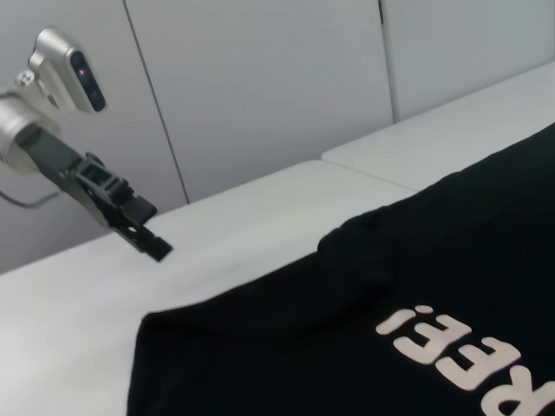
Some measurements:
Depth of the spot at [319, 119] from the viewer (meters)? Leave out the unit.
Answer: 0.936
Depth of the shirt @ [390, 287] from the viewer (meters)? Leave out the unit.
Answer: 0.483
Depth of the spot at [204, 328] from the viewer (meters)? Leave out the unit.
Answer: 0.479
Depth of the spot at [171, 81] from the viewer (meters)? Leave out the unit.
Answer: 0.843
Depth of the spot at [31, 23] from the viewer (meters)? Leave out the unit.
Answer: 0.766
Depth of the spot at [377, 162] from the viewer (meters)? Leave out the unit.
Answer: 0.800
